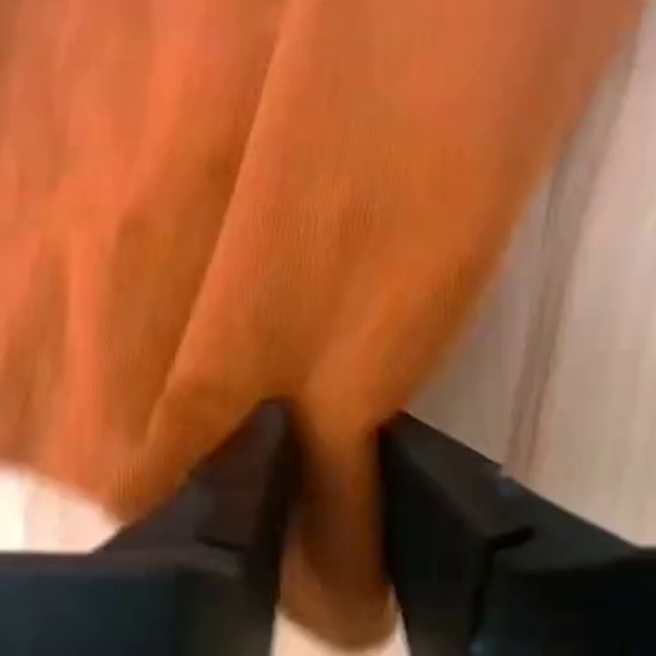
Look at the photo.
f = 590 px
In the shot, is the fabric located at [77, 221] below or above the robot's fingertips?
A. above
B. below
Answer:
A
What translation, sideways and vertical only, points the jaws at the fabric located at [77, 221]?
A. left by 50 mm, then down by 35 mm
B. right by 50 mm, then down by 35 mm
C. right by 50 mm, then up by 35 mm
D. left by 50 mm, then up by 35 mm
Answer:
D
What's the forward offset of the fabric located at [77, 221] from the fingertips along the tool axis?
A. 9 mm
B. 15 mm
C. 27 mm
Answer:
C
